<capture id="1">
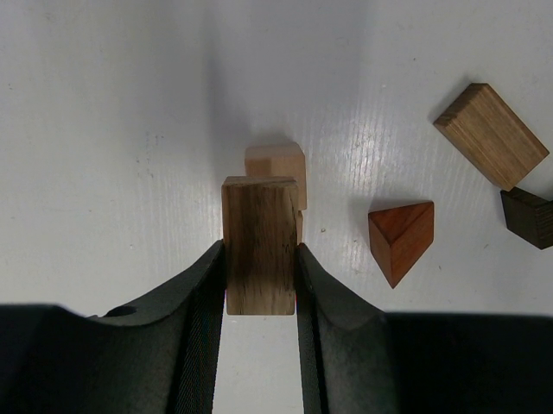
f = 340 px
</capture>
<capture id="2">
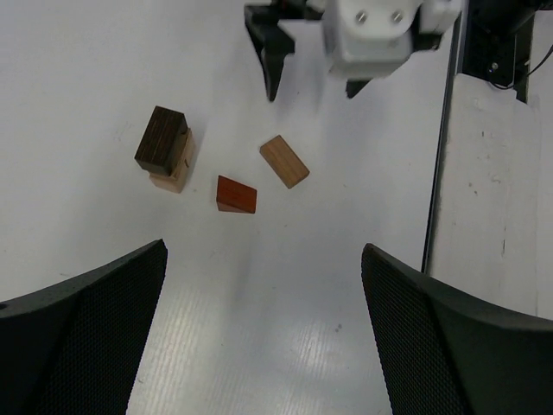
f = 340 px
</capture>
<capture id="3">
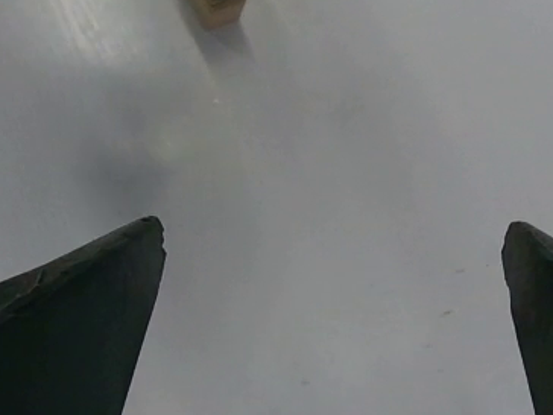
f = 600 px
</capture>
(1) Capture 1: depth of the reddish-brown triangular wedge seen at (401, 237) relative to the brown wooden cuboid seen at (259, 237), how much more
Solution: 5.1 centimetres.
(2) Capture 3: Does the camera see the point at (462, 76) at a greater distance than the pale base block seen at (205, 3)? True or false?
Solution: True.
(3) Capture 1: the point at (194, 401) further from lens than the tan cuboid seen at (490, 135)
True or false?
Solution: False.
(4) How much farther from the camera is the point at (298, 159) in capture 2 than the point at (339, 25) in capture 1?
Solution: 23.0 centimetres.
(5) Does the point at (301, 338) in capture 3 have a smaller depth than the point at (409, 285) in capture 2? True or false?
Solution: False.
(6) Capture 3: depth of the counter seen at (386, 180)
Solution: 47.3 centimetres.
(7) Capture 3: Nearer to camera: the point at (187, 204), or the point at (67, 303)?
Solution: The point at (67, 303).
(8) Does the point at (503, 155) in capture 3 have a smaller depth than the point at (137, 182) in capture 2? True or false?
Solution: False.
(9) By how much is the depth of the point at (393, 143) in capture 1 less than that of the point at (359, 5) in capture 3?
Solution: 30.5 centimetres.
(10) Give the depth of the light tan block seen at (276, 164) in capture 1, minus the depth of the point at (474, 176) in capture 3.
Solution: -33.2 centimetres.
